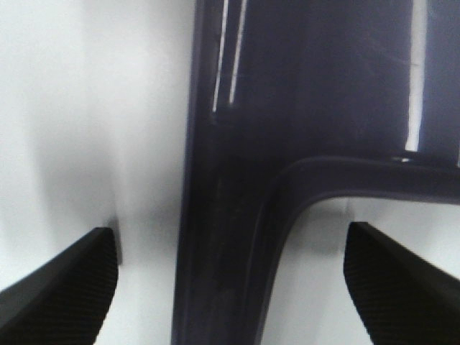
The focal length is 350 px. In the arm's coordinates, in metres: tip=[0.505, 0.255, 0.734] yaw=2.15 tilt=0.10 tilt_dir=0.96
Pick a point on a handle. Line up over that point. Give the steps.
Handle: at (223, 251)
Going straight down, the gripper lands at: (228, 247)
Offset right in the picture ~ -0.002 m
Offset up in the picture ~ -0.003 m
Picture right, in the arm's axes = (cos(yaw), sin(yaw)) = (cos(2.15), sin(2.15)) = (-0.547, 0.837)
Picture up, in the arm's axes = (-sin(yaw), cos(yaw)) = (-0.837, -0.547)
Move = offset right * picture right + offset up * picture up = -0.002 * (-0.547, 0.837) + (-0.003) * (-0.837, -0.547) = (0.004, 0.000) m
Target = tip + move = (0.505, 0.255) + (0.004, 0.000) = (0.509, 0.255) m
Distance to move = sqrt(0.004**2 + 0.000**2) = 0.004 m
Lined up before moving (within 0.02 m)? 0.004 < 0.02, so yes
